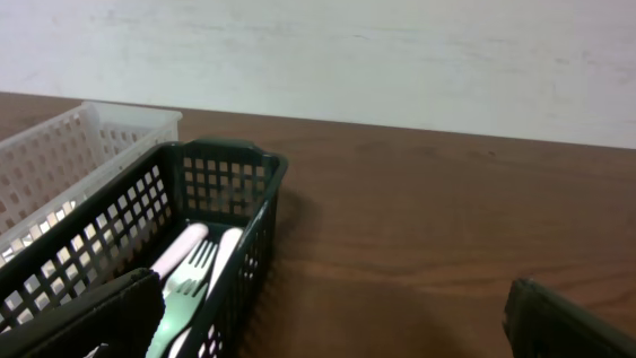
The spot at column 57, row 342 has a depth from the camera of 2.6 inches.
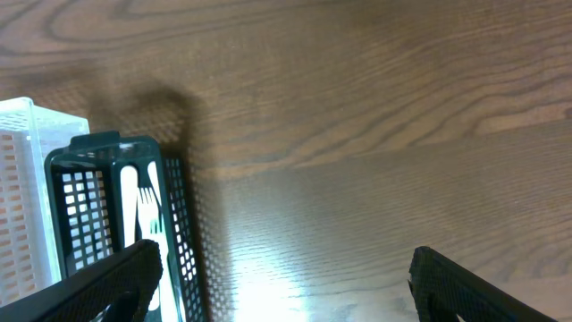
The spot at column 505, row 257 has a depth from the camera of 13.5 inches.
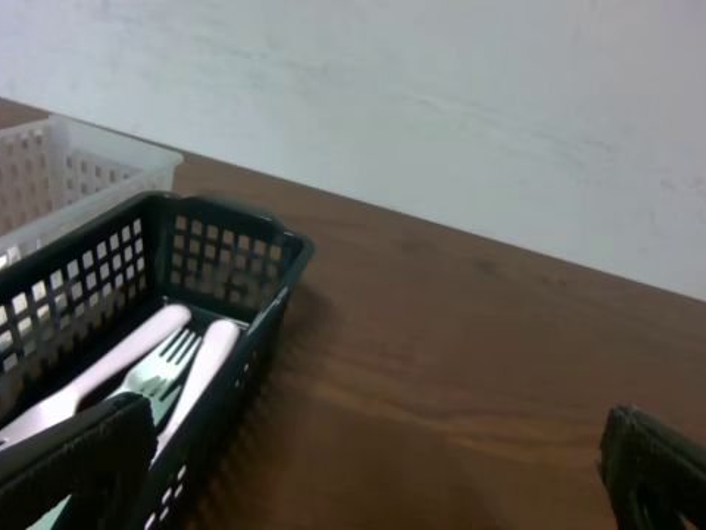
The spot at column 81, row 314 has a depth from the camera of 11.7 inches.
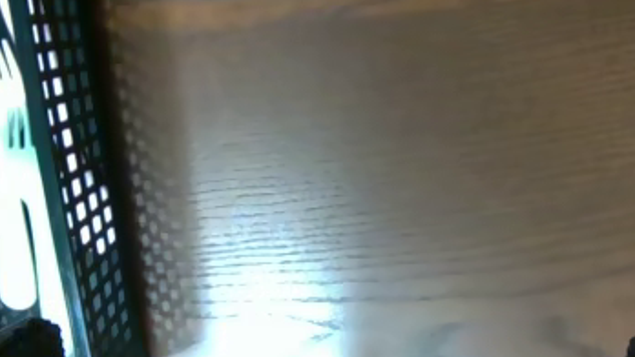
The spot at column 4, row 150 has a depth from the camera of 13.2 inches.
